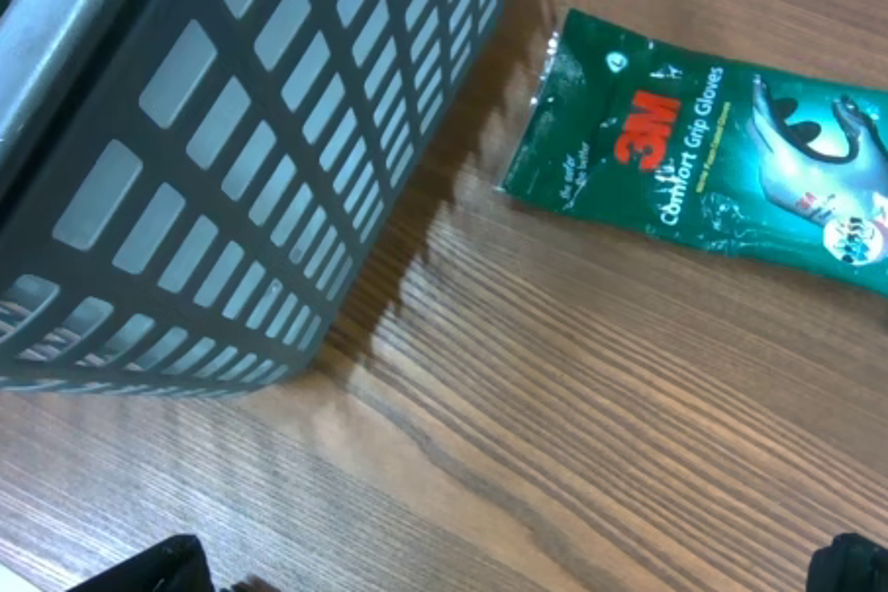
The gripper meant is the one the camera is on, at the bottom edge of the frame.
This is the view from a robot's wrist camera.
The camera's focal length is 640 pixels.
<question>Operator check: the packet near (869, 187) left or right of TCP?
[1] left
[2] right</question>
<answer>[2]</answer>
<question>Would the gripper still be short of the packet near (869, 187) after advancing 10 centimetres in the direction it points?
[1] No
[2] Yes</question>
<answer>[2]</answer>
